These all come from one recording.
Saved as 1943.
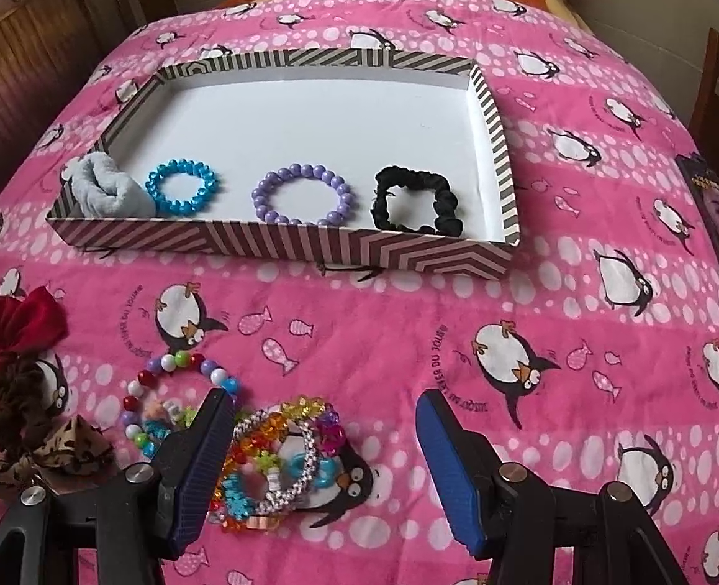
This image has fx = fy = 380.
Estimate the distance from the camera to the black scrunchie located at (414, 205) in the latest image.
24.9 centimetres
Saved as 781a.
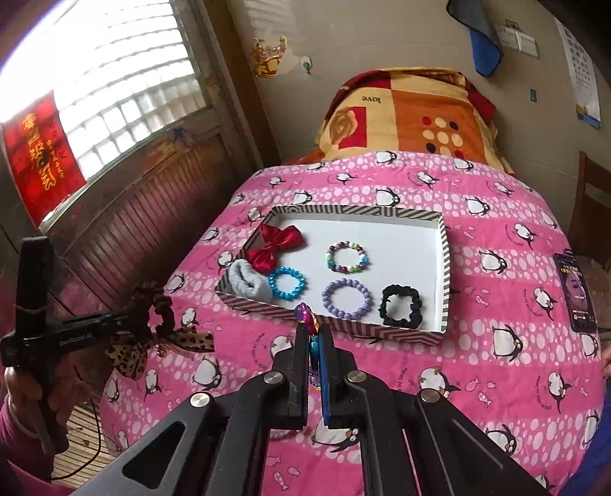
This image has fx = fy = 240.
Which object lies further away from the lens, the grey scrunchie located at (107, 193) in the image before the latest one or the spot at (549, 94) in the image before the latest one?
the spot at (549, 94) in the image before the latest one
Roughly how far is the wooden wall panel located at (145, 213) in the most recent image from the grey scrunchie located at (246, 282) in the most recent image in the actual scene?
39.6 centimetres
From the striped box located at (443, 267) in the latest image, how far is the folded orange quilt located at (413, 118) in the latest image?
46.5 centimetres
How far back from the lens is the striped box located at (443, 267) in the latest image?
29.2 centimetres
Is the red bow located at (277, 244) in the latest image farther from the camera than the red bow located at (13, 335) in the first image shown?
yep
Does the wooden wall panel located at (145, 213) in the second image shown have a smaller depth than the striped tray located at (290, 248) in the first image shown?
nope
